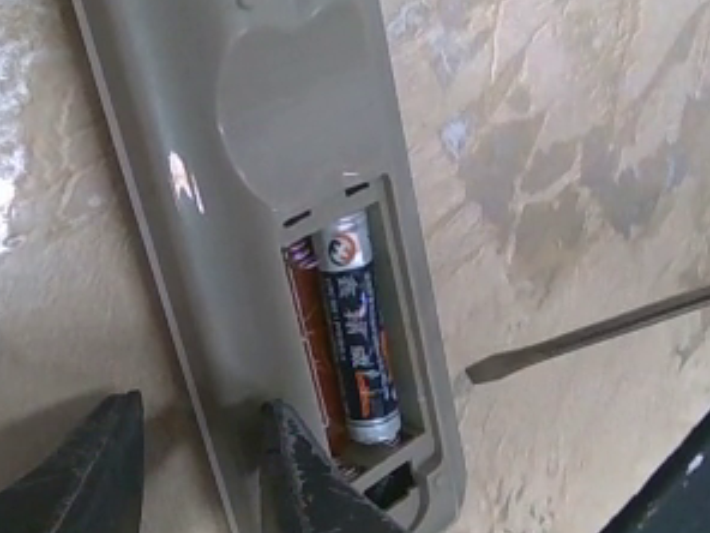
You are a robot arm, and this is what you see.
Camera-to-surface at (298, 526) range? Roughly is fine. 9 centimeters
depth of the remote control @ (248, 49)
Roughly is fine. 13 centimeters
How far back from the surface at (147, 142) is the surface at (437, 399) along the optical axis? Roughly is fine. 5 centimeters
